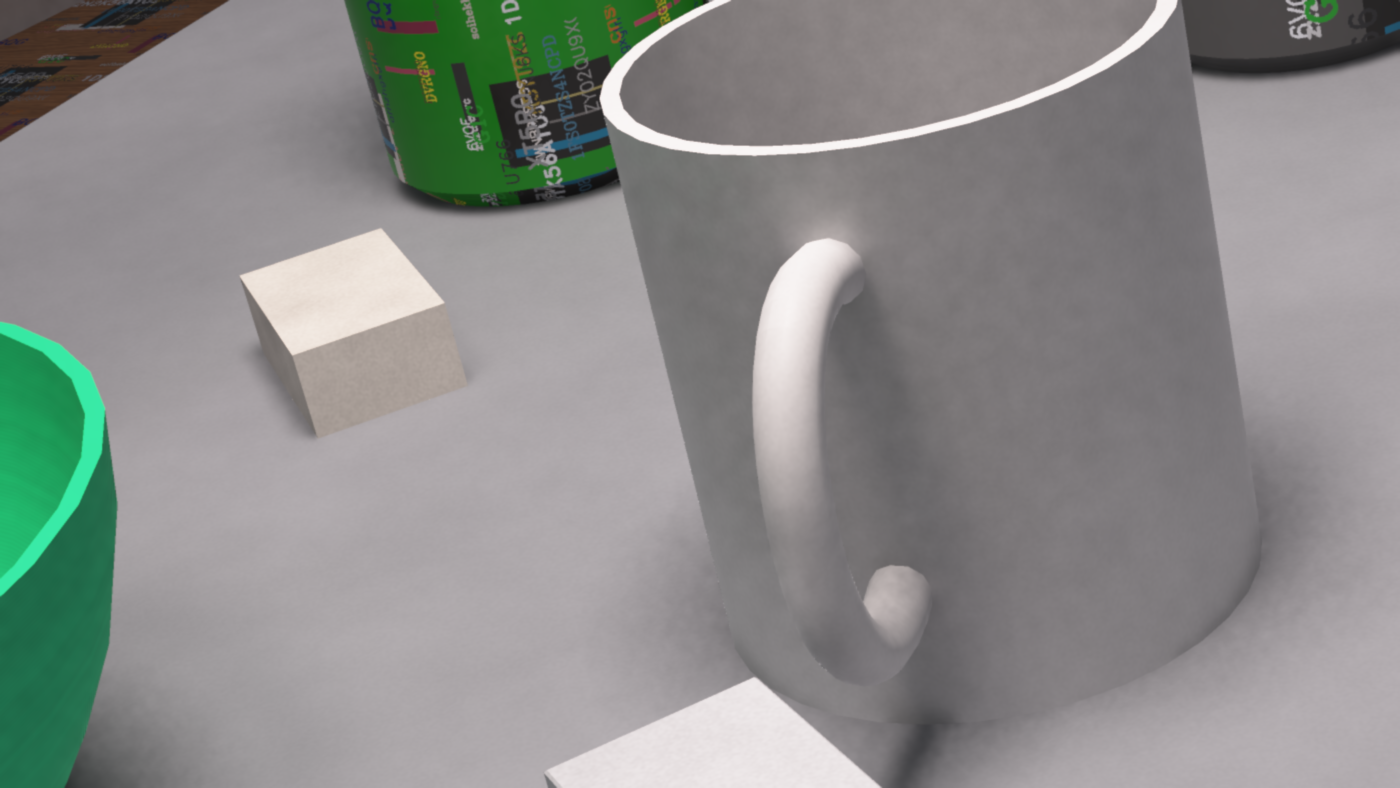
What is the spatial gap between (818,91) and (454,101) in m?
0.20

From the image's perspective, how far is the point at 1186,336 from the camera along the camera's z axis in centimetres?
42.0

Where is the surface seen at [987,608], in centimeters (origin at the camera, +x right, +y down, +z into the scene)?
(4.3, 3.2, 42.0)

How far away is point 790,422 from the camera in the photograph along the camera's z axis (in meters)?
0.38

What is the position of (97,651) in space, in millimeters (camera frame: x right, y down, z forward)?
(-87, 37, 406)

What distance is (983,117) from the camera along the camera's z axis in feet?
1.28

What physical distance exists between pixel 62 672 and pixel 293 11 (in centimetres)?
50.2

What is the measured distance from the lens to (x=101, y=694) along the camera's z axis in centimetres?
49.7

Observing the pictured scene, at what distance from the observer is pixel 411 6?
0.65 metres

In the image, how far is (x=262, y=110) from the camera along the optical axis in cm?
78.2

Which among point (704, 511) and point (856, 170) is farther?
point (704, 511)

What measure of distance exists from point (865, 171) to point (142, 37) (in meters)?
3.62

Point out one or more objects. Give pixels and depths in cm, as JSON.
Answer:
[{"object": "mug", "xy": [955, 344], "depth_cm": 40.2}]

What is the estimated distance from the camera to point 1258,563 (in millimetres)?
451

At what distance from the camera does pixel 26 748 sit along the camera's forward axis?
38.3cm

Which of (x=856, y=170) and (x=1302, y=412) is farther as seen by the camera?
(x=1302, y=412)

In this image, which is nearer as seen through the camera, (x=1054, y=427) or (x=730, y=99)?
(x=1054, y=427)

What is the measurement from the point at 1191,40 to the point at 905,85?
19.0 cm
